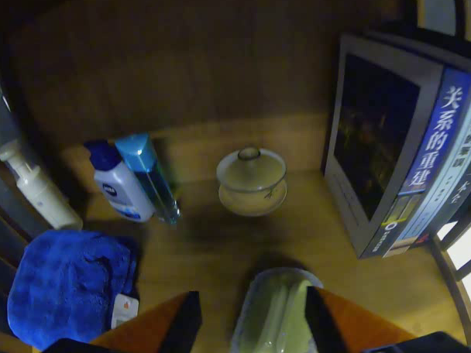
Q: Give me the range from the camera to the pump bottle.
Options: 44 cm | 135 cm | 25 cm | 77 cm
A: 25 cm
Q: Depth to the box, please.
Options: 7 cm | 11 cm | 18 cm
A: 18 cm
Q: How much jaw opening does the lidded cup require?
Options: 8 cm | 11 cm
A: 8 cm
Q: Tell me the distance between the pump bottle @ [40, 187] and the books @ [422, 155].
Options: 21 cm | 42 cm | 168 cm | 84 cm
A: 42 cm
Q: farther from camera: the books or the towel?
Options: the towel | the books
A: the towel
